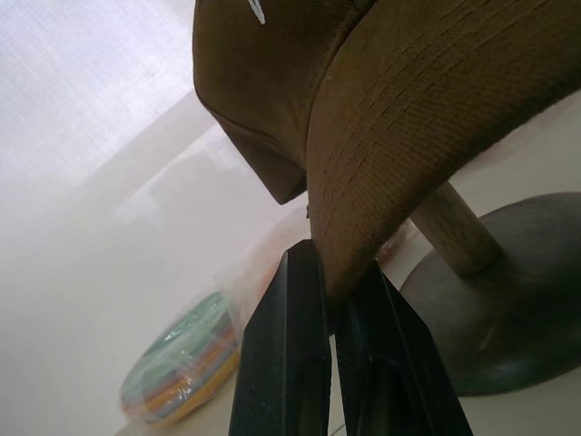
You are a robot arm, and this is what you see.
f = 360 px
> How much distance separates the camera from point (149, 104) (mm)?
Roughly 582 millimeters from the viewpoint.
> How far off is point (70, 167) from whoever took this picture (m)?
Depth: 0.576 meters.
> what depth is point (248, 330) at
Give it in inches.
2.6 inches, roughly.
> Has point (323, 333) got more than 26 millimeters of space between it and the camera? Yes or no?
yes
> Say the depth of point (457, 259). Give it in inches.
Roughly 9.3 inches from the viewpoint.
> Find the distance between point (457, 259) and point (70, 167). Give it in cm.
Straight line: 58.8 centimeters.
